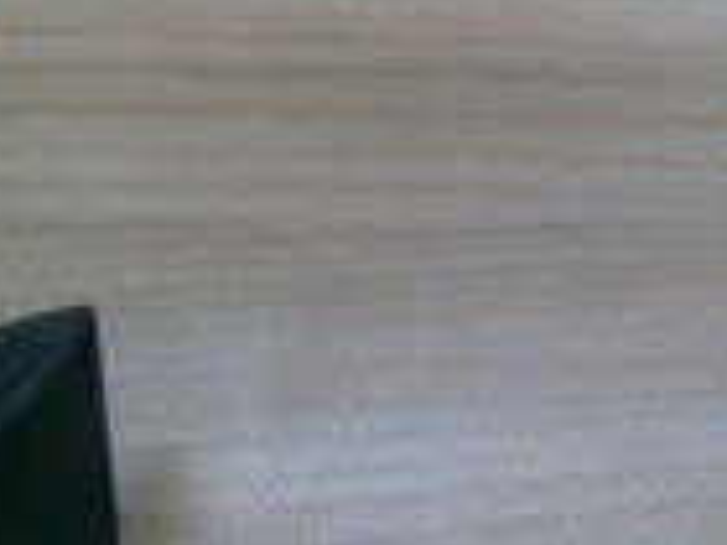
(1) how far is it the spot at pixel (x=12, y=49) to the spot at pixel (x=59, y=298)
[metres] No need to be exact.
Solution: 0.03 m
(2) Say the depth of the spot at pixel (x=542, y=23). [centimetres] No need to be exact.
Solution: 13 cm
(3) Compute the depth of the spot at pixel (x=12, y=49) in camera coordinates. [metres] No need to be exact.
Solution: 0.14 m
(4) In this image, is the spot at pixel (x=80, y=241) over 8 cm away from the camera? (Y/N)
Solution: Y
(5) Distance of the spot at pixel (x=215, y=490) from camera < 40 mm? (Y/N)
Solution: N
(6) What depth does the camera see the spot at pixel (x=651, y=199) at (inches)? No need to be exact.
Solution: 5 in
